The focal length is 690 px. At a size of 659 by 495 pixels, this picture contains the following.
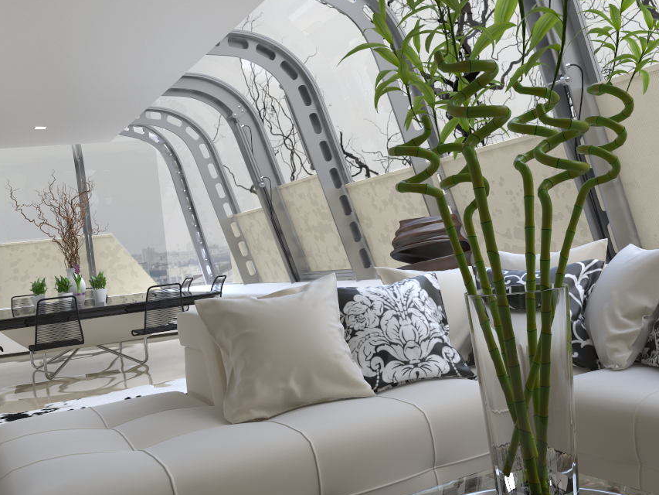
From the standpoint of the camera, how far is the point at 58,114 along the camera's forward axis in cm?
763

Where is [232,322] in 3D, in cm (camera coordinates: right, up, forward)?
(-38, -29, 269)

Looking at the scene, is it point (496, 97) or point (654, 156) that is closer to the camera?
point (654, 156)

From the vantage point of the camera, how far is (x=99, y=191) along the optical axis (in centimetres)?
1078

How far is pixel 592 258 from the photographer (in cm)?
329

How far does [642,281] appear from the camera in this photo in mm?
2669

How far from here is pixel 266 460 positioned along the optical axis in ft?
6.91

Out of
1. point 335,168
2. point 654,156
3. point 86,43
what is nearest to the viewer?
point 654,156

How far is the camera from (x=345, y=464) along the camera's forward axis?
2215mm

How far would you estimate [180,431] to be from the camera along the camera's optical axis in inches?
96.7

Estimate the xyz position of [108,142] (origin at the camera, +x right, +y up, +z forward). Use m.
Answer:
(-3.38, 1.60, 10.47)

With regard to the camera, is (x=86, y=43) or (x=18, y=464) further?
(x=86, y=43)

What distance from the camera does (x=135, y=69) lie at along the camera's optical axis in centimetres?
627

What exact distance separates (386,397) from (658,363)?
1011 millimetres

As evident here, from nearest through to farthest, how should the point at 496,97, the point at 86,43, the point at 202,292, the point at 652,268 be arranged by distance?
the point at 652,268
the point at 496,97
the point at 86,43
the point at 202,292

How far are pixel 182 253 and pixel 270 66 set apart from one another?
534 centimetres

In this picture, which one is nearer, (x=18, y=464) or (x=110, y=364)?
(x=18, y=464)

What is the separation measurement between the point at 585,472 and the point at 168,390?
13.9 feet

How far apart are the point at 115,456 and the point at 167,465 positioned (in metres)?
0.22

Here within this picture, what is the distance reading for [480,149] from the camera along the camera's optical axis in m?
5.28

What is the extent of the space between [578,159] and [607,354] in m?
2.01

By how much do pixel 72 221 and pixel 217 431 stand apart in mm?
6367

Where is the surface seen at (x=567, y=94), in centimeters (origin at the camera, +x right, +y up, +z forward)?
(148, 95, 427)
